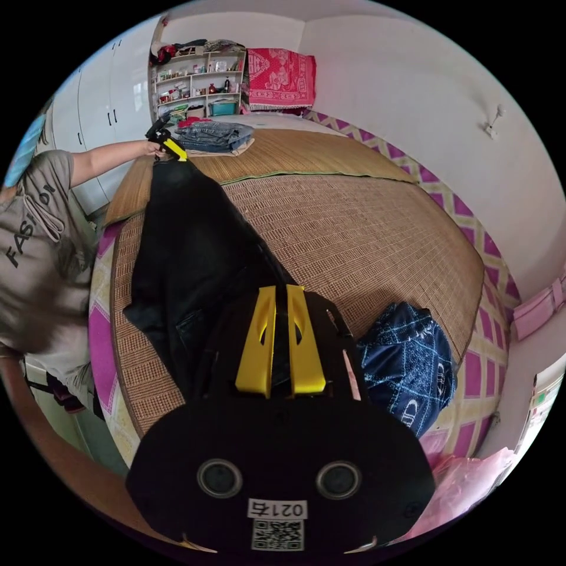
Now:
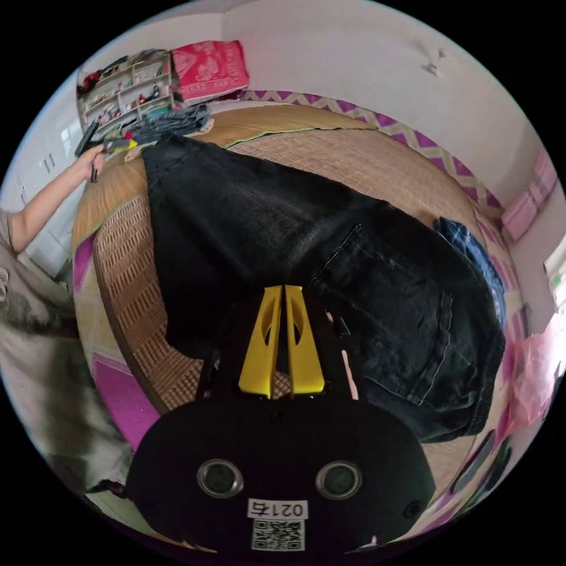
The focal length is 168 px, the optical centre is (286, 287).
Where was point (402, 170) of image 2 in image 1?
[404, 237]
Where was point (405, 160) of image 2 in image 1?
[422, 225]
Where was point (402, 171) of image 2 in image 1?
[402, 239]
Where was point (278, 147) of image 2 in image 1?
[278, 191]
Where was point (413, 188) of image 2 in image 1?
[399, 261]
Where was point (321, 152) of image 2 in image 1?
[315, 204]
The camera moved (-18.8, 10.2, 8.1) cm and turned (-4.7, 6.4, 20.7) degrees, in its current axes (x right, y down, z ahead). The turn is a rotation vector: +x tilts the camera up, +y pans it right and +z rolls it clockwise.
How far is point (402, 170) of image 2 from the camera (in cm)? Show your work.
Match in image 1: (404, 237)
Lens distortion: too large to triangulate
Estimated depth ≈ 50.8 cm
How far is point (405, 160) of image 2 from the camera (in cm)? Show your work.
Match in image 1: (422, 225)
Lens distortion: too large to triangulate
Estimated depth ≈ 62.4 cm
